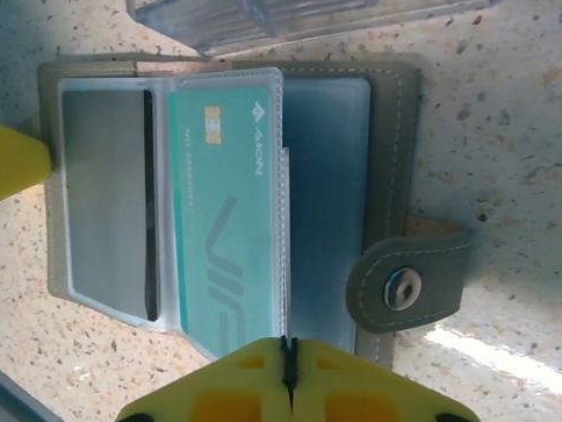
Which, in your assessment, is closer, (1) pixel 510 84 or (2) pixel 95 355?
(1) pixel 510 84

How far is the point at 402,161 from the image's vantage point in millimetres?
124

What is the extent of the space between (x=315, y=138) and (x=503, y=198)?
0.053m

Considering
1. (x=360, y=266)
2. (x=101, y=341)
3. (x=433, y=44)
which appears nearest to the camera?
(x=360, y=266)

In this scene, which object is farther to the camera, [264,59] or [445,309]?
[264,59]

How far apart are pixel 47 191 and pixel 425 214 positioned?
6.68 inches

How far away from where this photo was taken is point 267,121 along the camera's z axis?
0.112 metres

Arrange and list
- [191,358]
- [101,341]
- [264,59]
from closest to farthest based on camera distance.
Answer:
[264,59] < [191,358] < [101,341]

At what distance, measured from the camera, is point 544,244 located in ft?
0.367

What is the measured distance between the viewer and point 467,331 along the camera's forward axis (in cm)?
12.6

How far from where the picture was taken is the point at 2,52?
213 millimetres

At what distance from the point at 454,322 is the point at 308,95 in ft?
0.250

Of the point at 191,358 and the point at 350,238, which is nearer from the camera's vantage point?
the point at 350,238

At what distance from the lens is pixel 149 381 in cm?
20.1

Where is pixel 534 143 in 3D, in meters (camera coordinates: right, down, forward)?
(0.062, -0.016, 0.109)

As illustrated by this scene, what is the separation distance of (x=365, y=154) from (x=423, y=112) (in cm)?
1.9

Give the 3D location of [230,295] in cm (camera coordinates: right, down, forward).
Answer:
(-1.5, 2.5, 13.4)

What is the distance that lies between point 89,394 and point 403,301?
18.8 centimetres

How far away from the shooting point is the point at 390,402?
68mm

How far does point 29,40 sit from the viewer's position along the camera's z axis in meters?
0.201

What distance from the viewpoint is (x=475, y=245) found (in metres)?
0.120

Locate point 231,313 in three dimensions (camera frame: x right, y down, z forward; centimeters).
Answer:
(-1.4, 3.0, 13.4)
